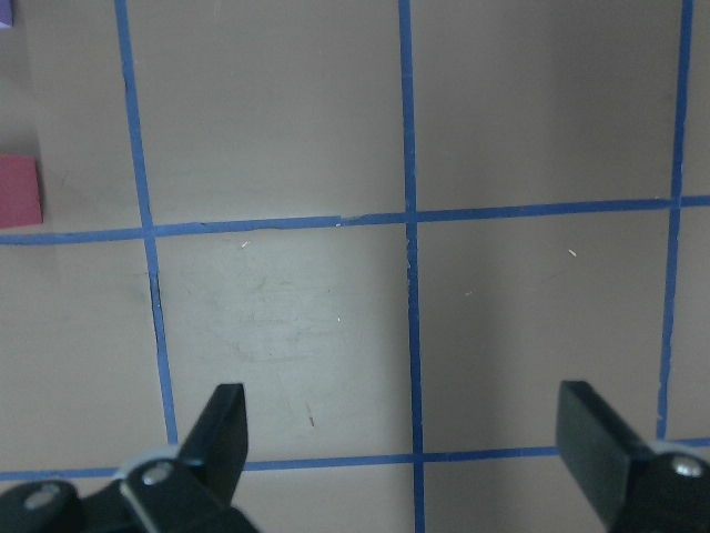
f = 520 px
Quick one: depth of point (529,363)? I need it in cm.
49.6 cm
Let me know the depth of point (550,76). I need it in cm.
45.1 cm
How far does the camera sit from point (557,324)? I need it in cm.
49.0 cm
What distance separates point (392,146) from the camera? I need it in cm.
46.1 cm
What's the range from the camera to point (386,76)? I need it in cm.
45.0 cm
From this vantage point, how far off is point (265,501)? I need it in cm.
52.1 cm
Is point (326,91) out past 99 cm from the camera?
nope
